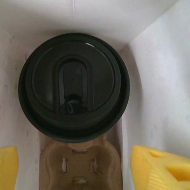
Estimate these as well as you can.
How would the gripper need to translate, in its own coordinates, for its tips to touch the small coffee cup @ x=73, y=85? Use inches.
0.0in to the left, then 0.4in up, then 2.2in forward.
